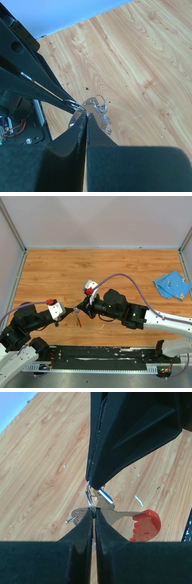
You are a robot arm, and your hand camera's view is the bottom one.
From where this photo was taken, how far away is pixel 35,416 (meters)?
0.680 m.
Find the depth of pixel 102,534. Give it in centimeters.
8.7 cm.
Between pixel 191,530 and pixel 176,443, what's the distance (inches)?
9.3 in.
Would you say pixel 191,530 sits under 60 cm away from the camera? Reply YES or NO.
YES.
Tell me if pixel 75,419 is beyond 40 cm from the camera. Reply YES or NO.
YES.
